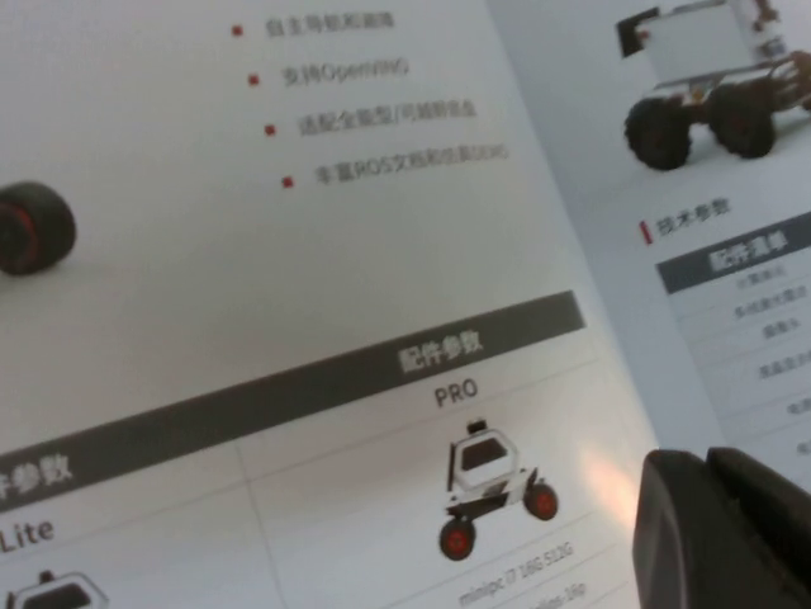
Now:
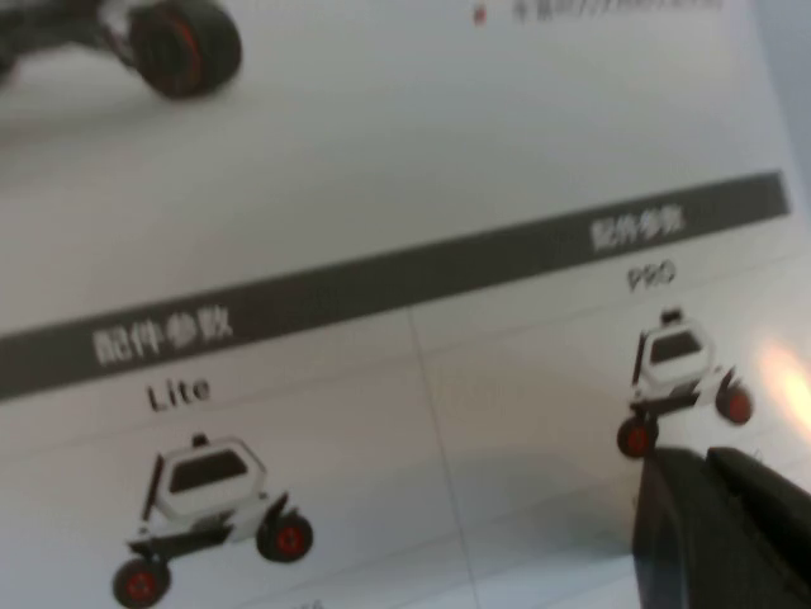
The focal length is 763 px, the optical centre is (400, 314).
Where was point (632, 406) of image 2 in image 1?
[450, 510]
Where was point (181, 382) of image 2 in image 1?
[27, 525]
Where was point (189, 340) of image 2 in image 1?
[33, 486]
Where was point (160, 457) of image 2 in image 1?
[11, 594]
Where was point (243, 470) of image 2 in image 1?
[87, 601]
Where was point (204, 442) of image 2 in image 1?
[50, 578]
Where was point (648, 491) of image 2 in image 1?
on the gripper
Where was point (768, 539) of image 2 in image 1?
on the gripper
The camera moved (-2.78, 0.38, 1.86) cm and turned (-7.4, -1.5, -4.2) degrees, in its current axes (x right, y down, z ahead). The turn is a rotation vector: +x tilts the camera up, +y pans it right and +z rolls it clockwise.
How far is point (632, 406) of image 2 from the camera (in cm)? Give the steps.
In image 1: (450, 510)
Lens distortion: small
Corrected for the turn = (450, 510) rotated by (7.4, 1.5, 4.2) degrees = (458, 412)
Parallax in x = 458 - 632 = -174 px
Pixels from centre = 458 - 400 = 58 px
Depth = (focal length * move right - pixels from centre * move ahead) / parallax = (763 * (-2.78) - 58 * 1.86) / (-174) = (-2121.14 - 107.88) / (-174) = -2229.02 / (-174) = 12.8 cm
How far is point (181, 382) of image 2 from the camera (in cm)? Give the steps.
In image 1: (27, 525)
Lens distortion: small
Corrected for the turn = (27, 525) rotated by (7.4, 1.5, 4.2) degrees = (50, 394)
Parallax in x = 50 - 181 = -131 px
Pixels from centre = 50 - 400 = -350 px
Depth = (focal length * move right - pixels from centre * move ahead) / parallax = (763 * (-2.78) - (-350) * 1.86) / (-131) = (-2121.14 - (-651)) / (-131) = -1470.14 / (-131) = 11.2 cm
